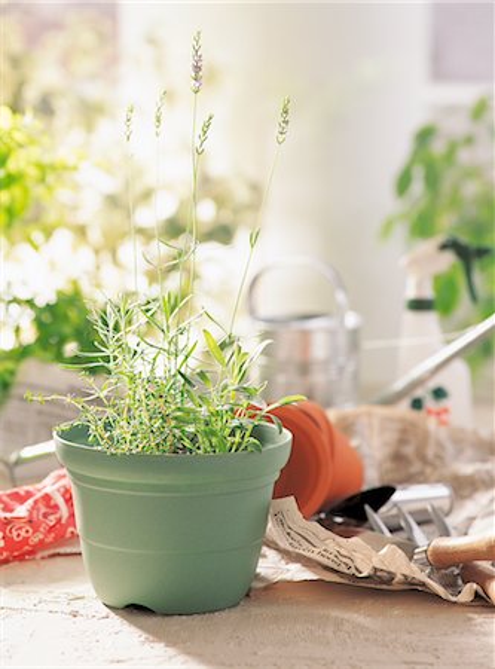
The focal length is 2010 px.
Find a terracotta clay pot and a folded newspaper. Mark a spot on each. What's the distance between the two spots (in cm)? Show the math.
Terracotta clay pot: pixel (317, 460), depth ≈ 197.4 cm
Folded newspaper: pixel (347, 559), depth ≈ 182.7 cm
Difference across the image ≈ 8.4 cm
Depth difference = 197.4 − 182.7 = 14.7 cm
Straight-line distance = √(difference across the image² + depth difference²) = √(8.4² + 14.7²) = 16.9 cm
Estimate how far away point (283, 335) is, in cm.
249.1
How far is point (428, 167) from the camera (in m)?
2.96
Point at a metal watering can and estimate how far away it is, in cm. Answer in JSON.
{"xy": [309, 342], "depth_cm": 249.2}
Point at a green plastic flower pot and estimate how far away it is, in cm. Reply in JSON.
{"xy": [173, 521], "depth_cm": 173.3}
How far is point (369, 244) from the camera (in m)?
2.97
